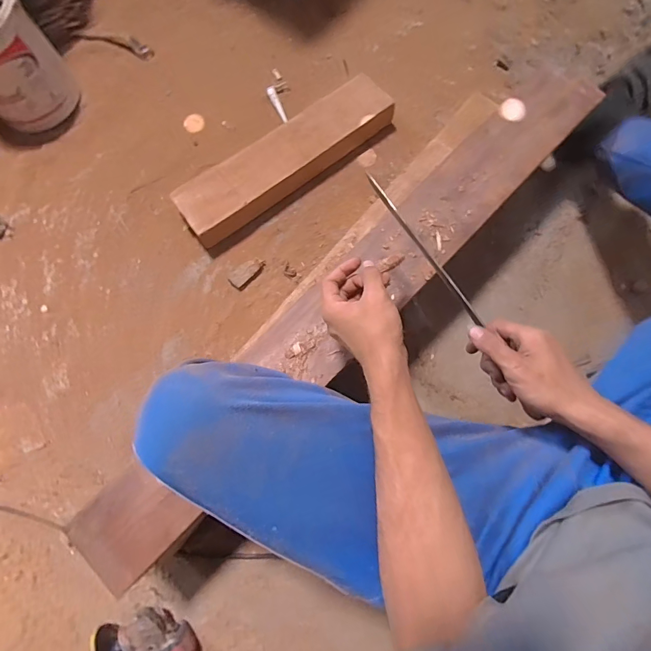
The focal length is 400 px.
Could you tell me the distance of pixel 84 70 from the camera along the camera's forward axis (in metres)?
0.86

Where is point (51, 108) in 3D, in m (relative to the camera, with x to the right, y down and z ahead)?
(-0.576, -0.456, 0.831)

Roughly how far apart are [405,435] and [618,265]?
0.70 meters

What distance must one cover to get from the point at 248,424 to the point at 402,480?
0.14 metres

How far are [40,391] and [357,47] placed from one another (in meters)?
0.98

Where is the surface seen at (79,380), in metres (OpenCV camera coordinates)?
(-0.449, 0.100, 0.723)

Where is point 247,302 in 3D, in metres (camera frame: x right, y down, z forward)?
(-0.151, -0.045, 0.765)

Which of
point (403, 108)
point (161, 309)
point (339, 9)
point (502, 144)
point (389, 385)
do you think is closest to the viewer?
point (389, 385)

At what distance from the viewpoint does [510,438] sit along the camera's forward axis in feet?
1.41

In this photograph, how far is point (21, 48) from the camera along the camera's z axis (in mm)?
742

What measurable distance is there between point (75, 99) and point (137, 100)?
132 mm

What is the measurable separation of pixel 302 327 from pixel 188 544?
416 millimetres

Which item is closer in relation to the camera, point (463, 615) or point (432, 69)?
point (463, 615)

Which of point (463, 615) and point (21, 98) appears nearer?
point (463, 615)

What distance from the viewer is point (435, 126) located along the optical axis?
874 millimetres

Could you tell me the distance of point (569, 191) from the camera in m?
0.81

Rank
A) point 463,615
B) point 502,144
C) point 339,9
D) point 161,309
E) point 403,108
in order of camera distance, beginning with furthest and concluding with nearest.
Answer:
point 339,9 > point 403,108 > point 161,309 > point 502,144 > point 463,615

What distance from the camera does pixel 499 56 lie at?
90.7 centimetres

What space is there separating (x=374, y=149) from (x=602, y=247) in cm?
50.3

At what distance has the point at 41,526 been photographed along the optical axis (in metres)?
0.69

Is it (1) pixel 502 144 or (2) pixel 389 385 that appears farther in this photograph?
(1) pixel 502 144

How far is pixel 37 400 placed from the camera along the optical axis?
0.73 m

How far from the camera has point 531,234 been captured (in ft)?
2.59
